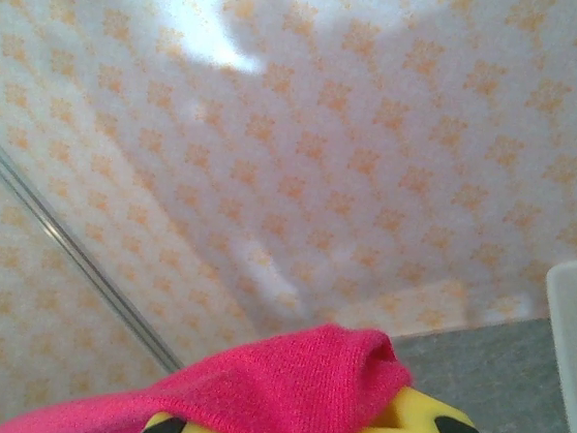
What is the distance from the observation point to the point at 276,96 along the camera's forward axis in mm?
660

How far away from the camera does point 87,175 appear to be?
856mm

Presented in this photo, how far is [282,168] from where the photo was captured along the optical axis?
0.73 meters

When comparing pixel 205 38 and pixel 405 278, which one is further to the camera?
pixel 405 278

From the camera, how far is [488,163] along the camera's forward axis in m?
0.62

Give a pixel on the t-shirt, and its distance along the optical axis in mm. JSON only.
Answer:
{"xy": [283, 389], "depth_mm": 72}

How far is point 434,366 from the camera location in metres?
0.75

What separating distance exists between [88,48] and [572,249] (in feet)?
2.93

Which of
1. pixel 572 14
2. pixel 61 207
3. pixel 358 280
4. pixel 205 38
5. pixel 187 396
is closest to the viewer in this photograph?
pixel 187 396

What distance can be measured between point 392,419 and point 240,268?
828 mm

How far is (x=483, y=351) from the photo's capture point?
2.388 ft

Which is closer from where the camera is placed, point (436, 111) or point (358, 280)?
point (436, 111)

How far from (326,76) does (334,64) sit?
2.3 cm

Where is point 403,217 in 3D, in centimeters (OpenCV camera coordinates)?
(20.7, 0.2, 71.6)

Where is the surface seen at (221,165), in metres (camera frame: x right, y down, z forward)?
(-0.123, -0.094, 0.759)

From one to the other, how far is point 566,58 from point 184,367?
1.10 m

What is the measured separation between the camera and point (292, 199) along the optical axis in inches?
29.85

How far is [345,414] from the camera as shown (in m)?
0.06
